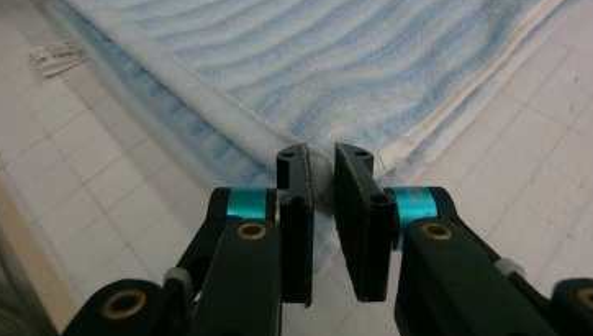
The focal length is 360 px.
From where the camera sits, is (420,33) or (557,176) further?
(420,33)

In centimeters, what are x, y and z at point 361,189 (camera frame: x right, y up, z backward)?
(1.5, -0.5, -8.2)

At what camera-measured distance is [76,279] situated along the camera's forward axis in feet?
0.439

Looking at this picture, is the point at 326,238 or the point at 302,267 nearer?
the point at 302,267

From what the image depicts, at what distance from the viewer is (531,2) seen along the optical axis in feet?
0.612

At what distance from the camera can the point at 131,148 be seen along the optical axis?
0.163 metres

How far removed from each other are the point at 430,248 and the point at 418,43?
5.72 inches

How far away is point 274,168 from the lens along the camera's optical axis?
14.2 centimetres

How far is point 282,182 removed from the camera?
0.098 meters

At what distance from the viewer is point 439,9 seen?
19.4 centimetres

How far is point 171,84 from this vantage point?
17.0cm

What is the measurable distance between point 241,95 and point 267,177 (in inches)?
1.94

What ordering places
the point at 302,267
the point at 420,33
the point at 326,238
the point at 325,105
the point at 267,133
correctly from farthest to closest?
the point at 420,33 > the point at 325,105 > the point at 267,133 > the point at 326,238 > the point at 302,267

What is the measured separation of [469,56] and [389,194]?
13.1cm

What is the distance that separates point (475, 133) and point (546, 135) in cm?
2.9

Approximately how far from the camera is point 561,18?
191mm

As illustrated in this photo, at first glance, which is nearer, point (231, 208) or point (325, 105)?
point (231, 208)

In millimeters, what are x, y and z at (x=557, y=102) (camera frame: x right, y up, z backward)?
(118, 30, -164)

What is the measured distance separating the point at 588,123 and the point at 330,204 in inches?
4.98

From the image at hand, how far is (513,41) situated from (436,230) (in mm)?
152

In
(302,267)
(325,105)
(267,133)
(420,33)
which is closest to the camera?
(302,267)

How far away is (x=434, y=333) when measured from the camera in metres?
0.061

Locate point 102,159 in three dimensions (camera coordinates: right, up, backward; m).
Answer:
(-0.090, 0.004, -0.161)
